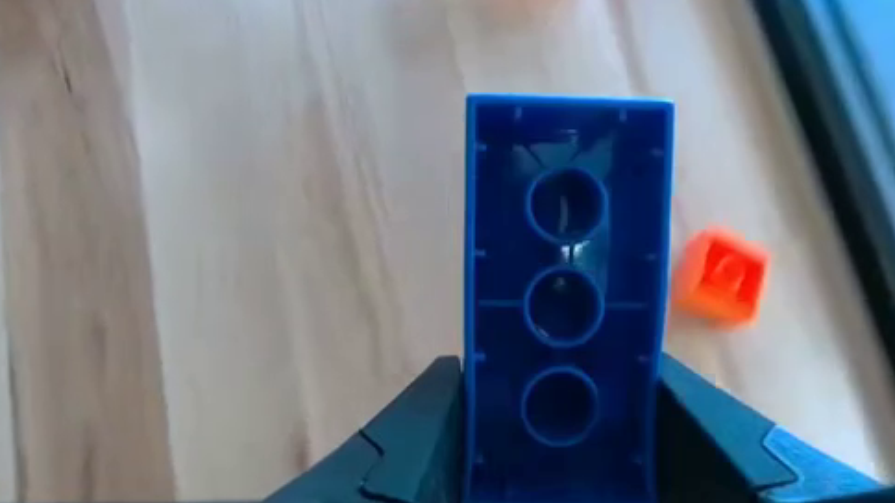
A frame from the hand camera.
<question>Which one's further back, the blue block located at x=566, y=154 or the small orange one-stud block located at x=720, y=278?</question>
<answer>Looks like the small orange one-stud block.</answer>
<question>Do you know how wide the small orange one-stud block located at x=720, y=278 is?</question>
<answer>It measures about 3.7 cm.</answer>
